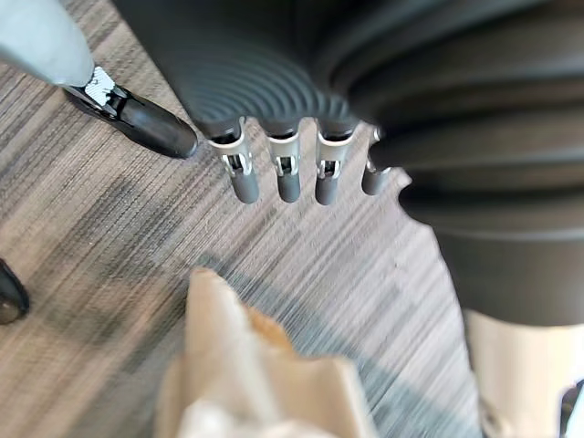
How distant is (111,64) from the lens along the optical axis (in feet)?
1.605

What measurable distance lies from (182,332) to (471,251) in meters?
0.637

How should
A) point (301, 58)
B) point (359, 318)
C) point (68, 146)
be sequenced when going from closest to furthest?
1. point (301, 58)
2. point (68, 146)
3. point (359, 318)

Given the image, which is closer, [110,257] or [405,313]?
[110,257]

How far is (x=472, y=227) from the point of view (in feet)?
0.201

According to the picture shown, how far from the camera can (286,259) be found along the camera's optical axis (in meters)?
0.635

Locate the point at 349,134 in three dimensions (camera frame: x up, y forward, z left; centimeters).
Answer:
(4.1, 12.3, -2.2)

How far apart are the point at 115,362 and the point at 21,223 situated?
317 millimetres

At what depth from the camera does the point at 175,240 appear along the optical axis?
1.838 feet

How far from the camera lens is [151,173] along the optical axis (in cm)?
53.2

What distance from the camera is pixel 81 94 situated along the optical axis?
43.6 cm

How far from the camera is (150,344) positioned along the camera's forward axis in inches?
22.62

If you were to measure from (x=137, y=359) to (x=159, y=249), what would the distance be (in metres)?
0.235

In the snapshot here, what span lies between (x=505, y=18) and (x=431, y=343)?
2.859 ft

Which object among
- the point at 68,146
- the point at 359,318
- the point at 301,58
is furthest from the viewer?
the point at 359,318

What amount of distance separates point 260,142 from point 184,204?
202 millimetres

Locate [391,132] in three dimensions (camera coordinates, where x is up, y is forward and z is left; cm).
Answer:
(2.2, 6.3, -2.1)

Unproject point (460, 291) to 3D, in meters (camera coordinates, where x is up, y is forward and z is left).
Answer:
(-0.019, 0.083, -0.048)

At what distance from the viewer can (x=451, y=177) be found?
0.201 ft

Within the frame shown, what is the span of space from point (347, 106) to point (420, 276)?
2.454ft

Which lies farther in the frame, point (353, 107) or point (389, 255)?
point (389, 255)

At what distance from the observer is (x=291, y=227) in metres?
0.629

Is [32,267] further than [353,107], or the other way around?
[32,267]
